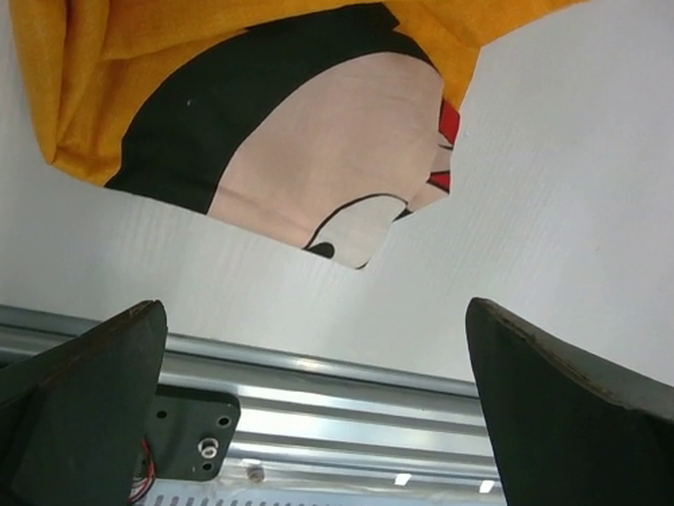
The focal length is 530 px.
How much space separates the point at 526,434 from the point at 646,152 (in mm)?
305

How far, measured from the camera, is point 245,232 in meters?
0.296

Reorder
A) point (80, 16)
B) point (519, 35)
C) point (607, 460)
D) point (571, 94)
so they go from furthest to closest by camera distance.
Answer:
point (571, 94), point (519, 35), point (80, 16), point (607, 460)

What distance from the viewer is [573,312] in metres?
0.398

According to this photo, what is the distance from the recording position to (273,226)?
0.279m

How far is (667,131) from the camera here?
343 millimetres

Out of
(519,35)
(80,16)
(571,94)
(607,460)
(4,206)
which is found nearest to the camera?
(607,460)

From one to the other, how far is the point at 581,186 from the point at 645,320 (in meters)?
0.150

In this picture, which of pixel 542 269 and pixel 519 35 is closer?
pixel 519 35

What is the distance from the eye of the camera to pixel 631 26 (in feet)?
0.994

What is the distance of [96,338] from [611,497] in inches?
3.80

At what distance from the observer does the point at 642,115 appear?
332mm

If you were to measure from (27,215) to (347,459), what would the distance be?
0.282 meters

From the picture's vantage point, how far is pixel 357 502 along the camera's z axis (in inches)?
16.76

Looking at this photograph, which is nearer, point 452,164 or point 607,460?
point 607,460

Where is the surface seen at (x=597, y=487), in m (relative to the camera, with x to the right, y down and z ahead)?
(0.040, 0.036, 0.082)

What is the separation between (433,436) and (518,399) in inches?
13.00

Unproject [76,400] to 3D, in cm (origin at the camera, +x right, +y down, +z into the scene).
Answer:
(-4.7, 2.7, 9.3)

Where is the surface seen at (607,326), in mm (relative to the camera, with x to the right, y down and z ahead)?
(208, 56, 415)

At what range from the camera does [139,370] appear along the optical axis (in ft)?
0.409

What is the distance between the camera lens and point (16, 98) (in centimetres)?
23.4

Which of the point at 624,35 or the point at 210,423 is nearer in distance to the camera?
the point at 624,35

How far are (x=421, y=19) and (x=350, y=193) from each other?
96 mm
